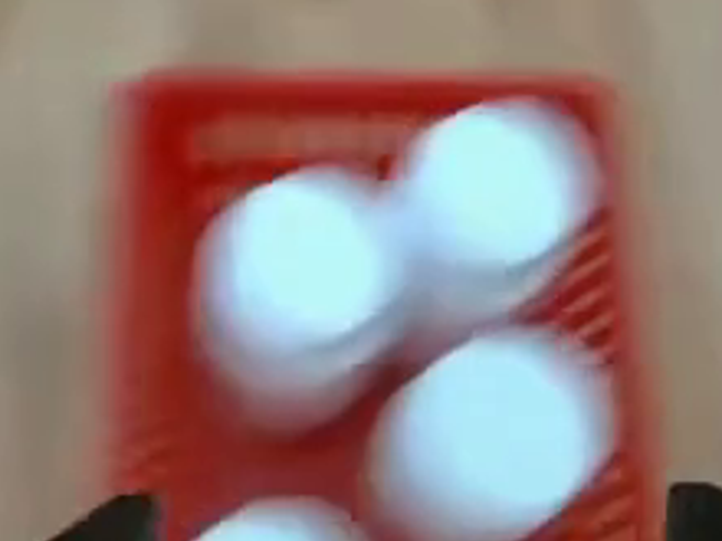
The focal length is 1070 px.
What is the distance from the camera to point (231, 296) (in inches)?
8.37

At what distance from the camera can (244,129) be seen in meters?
0.251

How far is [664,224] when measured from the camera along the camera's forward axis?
0.304 meters

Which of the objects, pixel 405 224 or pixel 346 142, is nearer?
pixel 405 224

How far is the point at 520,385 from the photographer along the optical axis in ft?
0.680

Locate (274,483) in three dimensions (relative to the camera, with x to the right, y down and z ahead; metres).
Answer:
(-0.022, 0.054, 0.265)

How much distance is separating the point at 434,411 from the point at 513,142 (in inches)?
2.33

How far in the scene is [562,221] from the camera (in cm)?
22.0

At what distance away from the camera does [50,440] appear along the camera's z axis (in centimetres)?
26.6

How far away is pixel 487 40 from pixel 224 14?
0.255ft

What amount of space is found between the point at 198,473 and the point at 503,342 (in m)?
0.088

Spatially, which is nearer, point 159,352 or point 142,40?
point 159,352

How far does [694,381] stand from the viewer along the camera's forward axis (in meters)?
0.288

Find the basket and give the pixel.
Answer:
[379,149]

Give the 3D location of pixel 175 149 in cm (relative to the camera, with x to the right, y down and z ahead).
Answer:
(-4.4, -2.8, 24.9)

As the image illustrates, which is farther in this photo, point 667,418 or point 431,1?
point 431,1

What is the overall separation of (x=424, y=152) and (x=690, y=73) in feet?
0.442

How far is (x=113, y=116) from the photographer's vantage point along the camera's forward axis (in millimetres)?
300
